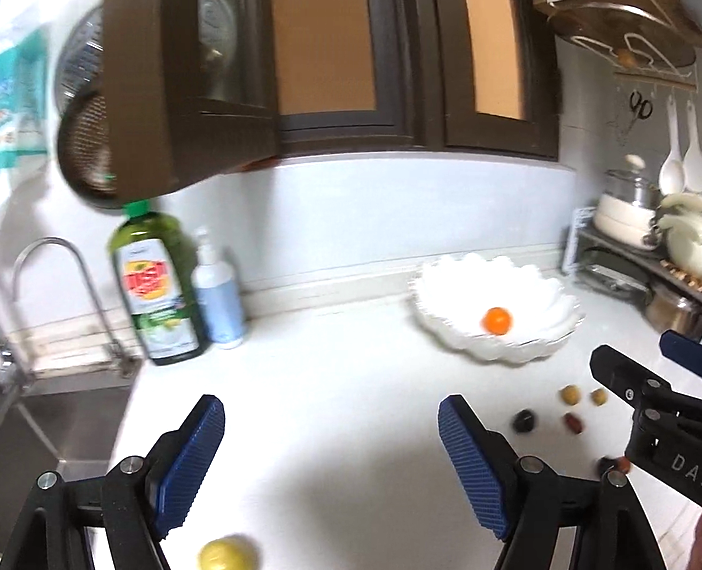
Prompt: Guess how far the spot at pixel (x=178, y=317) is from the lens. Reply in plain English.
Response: The photo places the spot at pixel (x=178, y=317) at a depth of 414mm.

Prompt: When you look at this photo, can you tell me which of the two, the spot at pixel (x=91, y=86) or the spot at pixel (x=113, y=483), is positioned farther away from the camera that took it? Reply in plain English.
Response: For the spot at pixel (x=91, y=86) versus the spot at pixel (x=113, y=483), the deeper object is the spot at pixel (x=91, y=86).

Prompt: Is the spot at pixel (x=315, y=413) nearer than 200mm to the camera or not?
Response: No

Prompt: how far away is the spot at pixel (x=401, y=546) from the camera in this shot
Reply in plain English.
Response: As far as I can tell, the spot at pixel (x=401, y=546) is 211mm from the camera.

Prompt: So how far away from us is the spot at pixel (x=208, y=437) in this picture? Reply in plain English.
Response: The spot at pixel (x=208, y=437) lies at roughly 90mm from the camera.

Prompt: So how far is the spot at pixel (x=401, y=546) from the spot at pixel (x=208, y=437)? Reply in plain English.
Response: In the real scene, the spot at pixel (x=401, y=546) and the spot at pixel (x=208, y=437) are separated by 228mm, point to point.

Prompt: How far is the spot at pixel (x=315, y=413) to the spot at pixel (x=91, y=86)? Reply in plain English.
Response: As the crow flies, the spot at pixel (x=315, y=413) to the spot at pixel (x=91, y=86) is 552mm.

